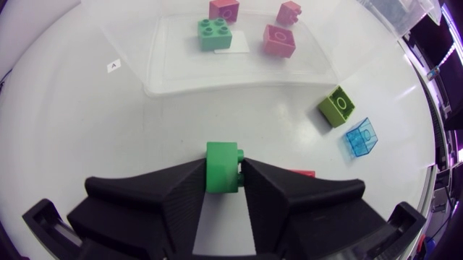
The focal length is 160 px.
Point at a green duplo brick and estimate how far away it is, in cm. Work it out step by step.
Pixel: (221, 162)
Endpoints: (224, 142), (224, 193)
Size in the image = 193 - 142 = 51 px
Physical size: about 3.3 cm
Distance from the camera = focal length * physical size / size in the image = 160 * 3.3 / 51 = 10.4 cm
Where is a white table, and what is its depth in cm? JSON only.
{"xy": [86, 130], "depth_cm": 12.2}
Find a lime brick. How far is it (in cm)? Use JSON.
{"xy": [338, 106], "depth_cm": 13.6}
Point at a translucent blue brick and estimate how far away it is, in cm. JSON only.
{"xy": [362, 136], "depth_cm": 12.6}
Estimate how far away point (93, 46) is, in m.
0.17
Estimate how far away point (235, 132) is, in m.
0.14
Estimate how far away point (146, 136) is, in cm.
12.8
